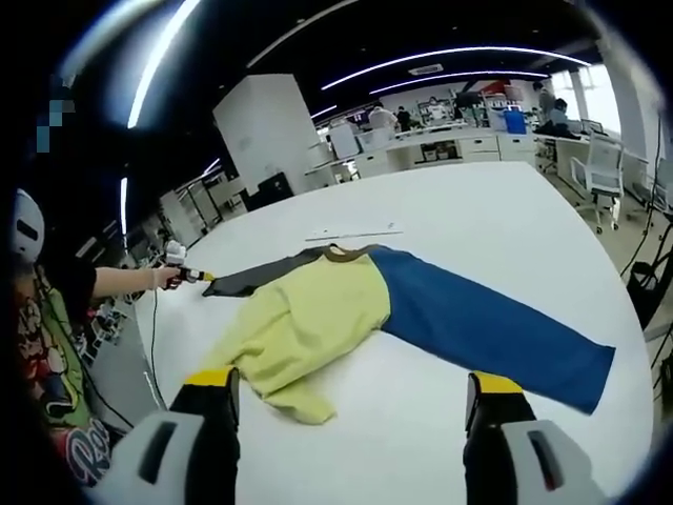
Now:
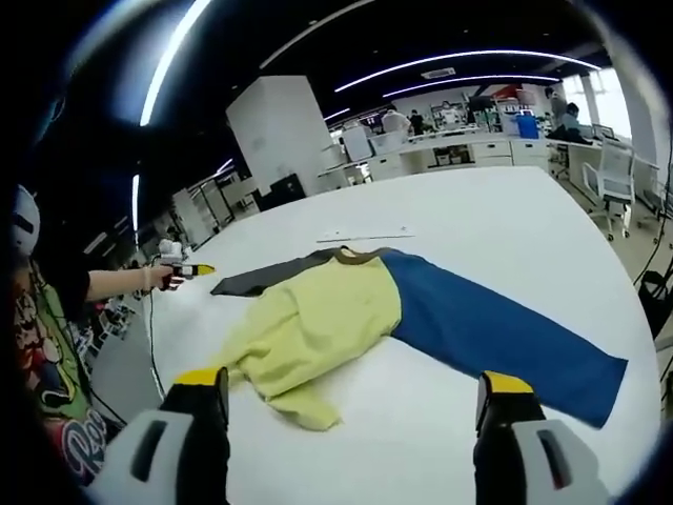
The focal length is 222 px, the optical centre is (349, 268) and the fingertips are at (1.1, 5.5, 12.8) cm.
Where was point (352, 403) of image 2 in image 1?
[345, 398]
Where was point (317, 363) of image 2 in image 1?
[309, 360]
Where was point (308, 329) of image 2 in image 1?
[300, 327]
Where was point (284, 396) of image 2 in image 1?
[280, 392]
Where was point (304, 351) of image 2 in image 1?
[297, 349]
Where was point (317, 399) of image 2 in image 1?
[311, 394]
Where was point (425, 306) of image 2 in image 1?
[414, 302]
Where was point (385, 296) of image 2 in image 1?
[374, 292]
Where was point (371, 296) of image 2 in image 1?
[360, 293]
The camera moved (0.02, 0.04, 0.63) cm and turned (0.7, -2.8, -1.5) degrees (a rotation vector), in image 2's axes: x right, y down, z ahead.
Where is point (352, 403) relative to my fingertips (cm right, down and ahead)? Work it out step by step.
Match in image 1: (345, 398)
Lens distortion: too large to triangulate
Depth by eye ≈ 20.7 cm
Right of the camera ≈ 0.3 cm
Down from the camera ≈ 14.5 cm
Offset = (right, down, depth) - fingertips = (0.3, 14.5, 20.7) - (1.1, 5.5, 12.8) = (-0.8, 9.0, 7.9) cm
Between the fingers? no
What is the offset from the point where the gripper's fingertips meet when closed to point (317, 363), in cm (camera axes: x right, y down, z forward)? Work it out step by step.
Match in image 1: (309, 360)
Lens distortion: small
Corrected for the turn = (309, 360) rotated by (-0.7, 2.8, 1.5) degrees = (318, 362)
Shift in x = 318 - 317 = 1 px, too small to triangulate
Depth by eye ≈ 23.4 cm
Right of the camera ≈ -3.7 cm
Down from the camera ≈ 10.7 cm
Offset = (right, down, depth) - fingertips = (-3.7, 10.7, 23.4) - (1.1, 5.5, 12.8) = (-4.8, 5.2, 10.6) cm
Between the fingers? no
